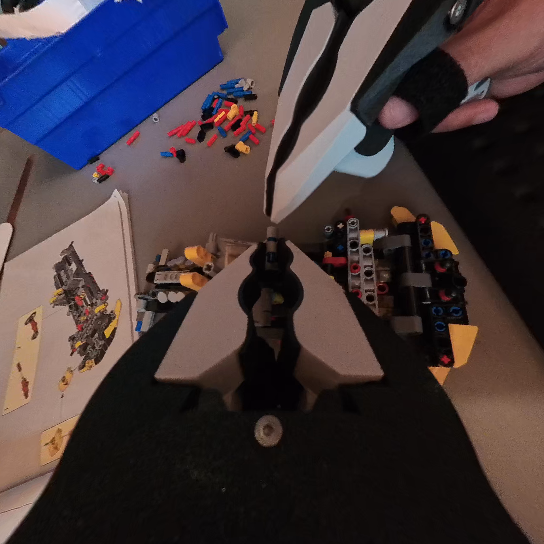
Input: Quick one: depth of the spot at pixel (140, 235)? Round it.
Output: roughly 24 centimetres
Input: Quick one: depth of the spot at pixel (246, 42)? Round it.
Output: roughly 32 centimetres
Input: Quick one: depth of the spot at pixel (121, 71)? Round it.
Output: roughly 27 centimetres
